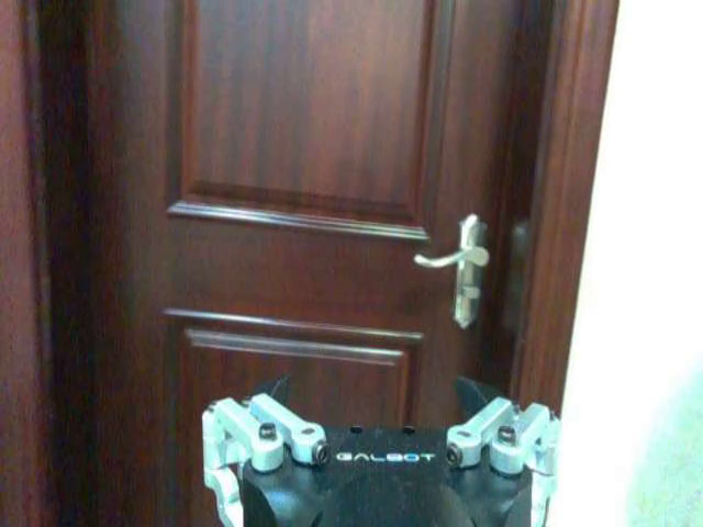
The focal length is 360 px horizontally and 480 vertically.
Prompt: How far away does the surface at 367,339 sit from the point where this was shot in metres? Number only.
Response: 0.538

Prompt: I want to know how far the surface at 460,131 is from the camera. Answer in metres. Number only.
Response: 0.507

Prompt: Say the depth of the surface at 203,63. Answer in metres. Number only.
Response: 0.489

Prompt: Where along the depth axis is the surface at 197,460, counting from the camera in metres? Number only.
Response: 0.565

